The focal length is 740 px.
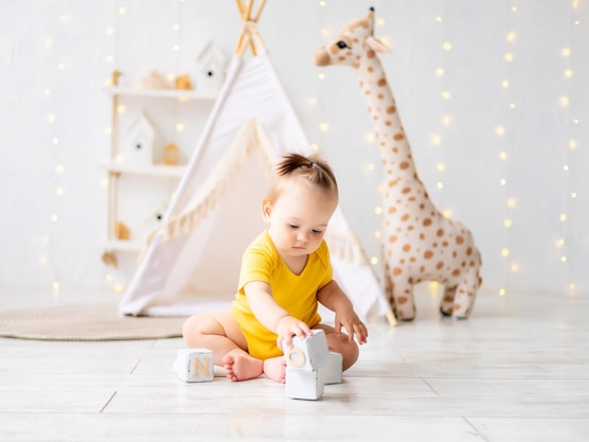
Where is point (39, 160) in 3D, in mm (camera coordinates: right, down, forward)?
(-1210, -287, 3470)

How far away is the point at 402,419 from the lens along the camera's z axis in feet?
3.97

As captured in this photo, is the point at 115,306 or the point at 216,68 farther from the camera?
the point at 216,68

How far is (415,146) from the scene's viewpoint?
3.56 metres

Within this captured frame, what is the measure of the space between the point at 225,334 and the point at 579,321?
149 centimetres

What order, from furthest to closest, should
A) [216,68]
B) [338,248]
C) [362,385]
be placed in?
[216,68] → [338,248] → [362,385]

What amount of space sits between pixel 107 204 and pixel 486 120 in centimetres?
186

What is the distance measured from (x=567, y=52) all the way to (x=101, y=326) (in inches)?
104

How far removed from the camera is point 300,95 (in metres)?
3.52

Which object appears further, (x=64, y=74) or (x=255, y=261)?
(x=64, y=74)

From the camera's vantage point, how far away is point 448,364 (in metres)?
1.72

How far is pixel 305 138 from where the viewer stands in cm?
253

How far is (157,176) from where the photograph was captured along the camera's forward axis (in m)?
3.49

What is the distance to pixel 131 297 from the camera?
2425 millimetres

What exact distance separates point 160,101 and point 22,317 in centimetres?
143

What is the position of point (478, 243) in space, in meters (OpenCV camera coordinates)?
(0.89, 0.11, 3.58)

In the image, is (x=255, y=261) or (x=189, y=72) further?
(x=189, y=72)

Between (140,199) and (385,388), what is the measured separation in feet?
7.48

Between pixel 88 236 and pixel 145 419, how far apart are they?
2430mm

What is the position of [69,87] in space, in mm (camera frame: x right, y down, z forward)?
(-1068, -633, 3468)

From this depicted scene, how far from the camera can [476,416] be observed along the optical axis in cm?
124

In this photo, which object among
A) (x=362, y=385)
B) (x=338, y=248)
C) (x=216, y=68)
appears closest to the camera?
(x=362, y=385)

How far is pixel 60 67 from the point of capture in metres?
3.47
